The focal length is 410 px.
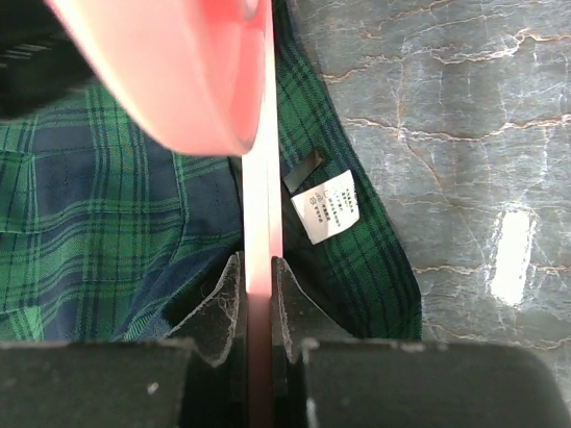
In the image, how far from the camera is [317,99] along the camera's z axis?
0.773ft

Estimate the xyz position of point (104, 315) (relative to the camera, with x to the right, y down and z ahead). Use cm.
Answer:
(-10.6, 6.0, 23.5)

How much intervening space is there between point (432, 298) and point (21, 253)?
0.26 m

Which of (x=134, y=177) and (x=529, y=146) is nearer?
(x=529, y=146)

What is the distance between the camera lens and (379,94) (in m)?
0.22

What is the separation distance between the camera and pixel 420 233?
0.718 ft

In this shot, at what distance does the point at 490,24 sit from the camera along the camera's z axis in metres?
0.20

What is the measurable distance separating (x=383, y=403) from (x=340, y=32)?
23.2cm

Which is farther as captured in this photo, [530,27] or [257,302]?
[530,27]

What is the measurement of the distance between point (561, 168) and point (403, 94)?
0.269 ft

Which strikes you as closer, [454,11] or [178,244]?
[454,11]

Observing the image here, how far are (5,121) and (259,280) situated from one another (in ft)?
0.41

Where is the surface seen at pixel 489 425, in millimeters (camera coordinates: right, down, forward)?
(15, 16, 31)

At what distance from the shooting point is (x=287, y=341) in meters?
0.07

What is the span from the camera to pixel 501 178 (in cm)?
20.3

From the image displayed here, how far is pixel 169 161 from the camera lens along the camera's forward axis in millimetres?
277

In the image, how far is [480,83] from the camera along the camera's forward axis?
0.670ft

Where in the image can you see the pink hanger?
(258,216)
